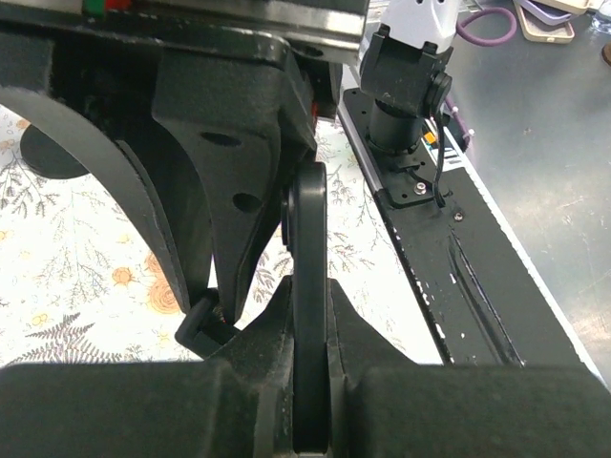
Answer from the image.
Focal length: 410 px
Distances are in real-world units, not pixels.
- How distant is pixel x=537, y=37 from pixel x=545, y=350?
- 51.5cm.
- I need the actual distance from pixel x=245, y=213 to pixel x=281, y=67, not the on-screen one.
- 5.0cm.
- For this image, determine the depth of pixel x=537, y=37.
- 63.7cm.
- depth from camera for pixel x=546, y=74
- 60.0cm.
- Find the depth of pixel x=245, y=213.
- 11.5cm.
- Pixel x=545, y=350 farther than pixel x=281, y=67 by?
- 30.3cm.
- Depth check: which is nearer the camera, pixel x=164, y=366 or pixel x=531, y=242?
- Pixel x=164, y=366.
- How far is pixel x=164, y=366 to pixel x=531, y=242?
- 48.3cm.
